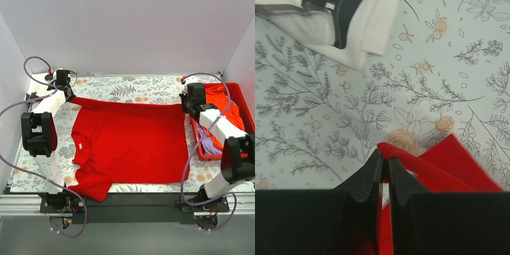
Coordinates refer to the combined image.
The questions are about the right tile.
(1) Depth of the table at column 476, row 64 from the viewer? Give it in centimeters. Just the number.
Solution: 22.8
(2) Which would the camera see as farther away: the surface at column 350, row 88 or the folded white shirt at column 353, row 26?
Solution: surface at column 350, row 88
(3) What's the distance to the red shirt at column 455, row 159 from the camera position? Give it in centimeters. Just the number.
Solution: 23.0
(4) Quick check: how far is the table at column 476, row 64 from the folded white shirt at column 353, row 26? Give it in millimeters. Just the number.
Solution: 137
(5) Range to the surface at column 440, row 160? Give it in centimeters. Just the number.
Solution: 22.9
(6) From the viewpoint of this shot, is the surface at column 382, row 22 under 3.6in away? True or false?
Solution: false
